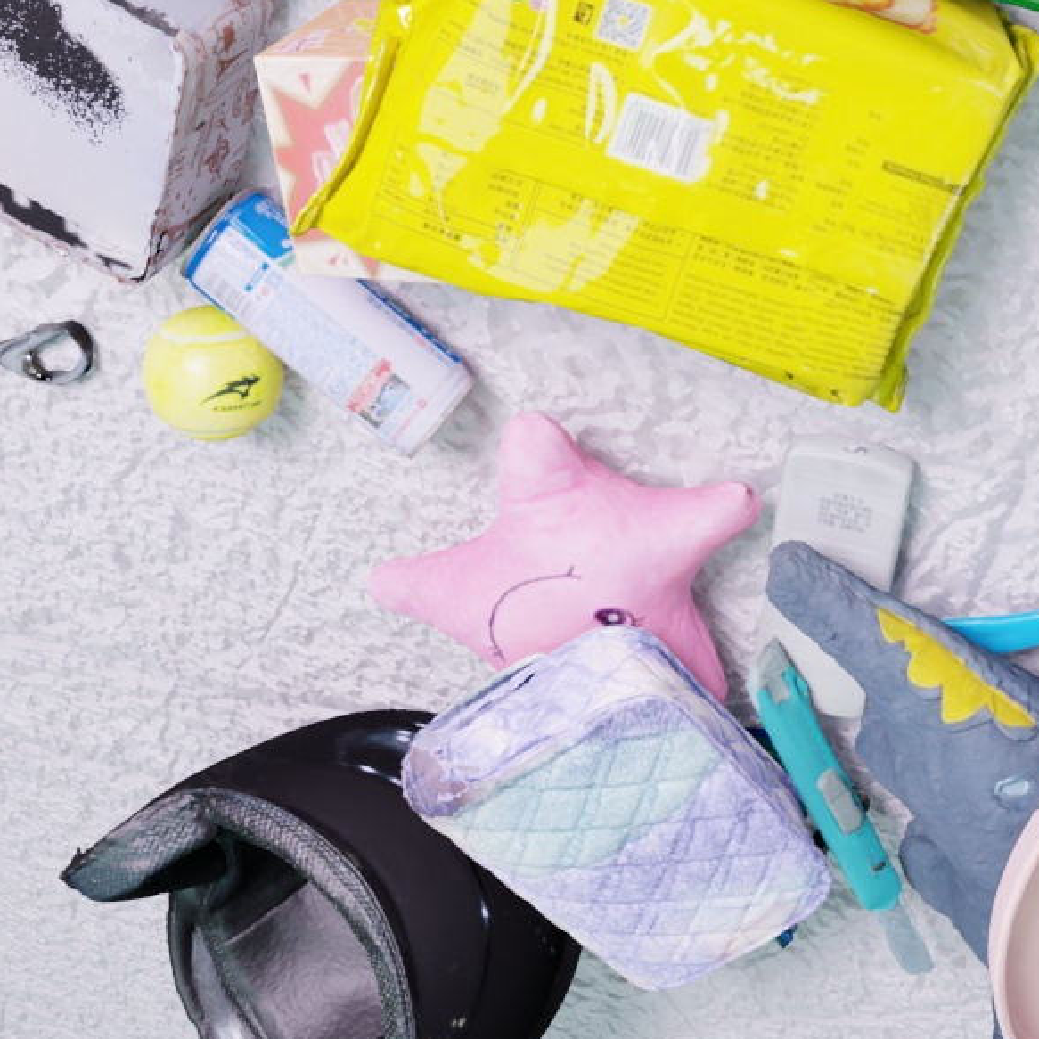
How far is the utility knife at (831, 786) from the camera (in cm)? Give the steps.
Edge pixels: (759, 652), (914, 974)
Real size across the view ≈ 17.3 cm
Size in the image = √((914 - 759)² + (974 - 652)²) = 357 px
Focal length ≈ 1640 px
Distance = focal length × real size / size in the image = 1640 × 17.3 / 357 = 79.5 cm
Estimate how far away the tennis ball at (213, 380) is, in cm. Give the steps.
Edge pixels: (155, 332), (260, 424)
Real size across the view ≈ 6.7 cm
Size in the image = √((260 - 155)² + (424 - 332)²) = 140 px
Distance = focal length × real size / size in the image = 1640 × 6.7 / 140 = 78.5 cm
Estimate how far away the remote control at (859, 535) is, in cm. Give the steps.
Edge pixels: (870, 443), (818, 712)
Real size across the view ≈ 12.7 cm
Size in the image = √((870 - 818)² + (712 - 443)²) = 274 px
Distance = focal length × real size / size in the image = 1640 × 12.7 / 274 = 76.0 cm
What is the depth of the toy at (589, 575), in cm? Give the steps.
Edge pixels: (371, 572), (725, 696)
Real size across the view ≈ 17.8 cm
Size in the image = √((725 - 371)² + (696 - 572)²) = 375 px
Distance = focal length × real size / size in the image = 1640 × 17.8 / 375 = 77.8 cm
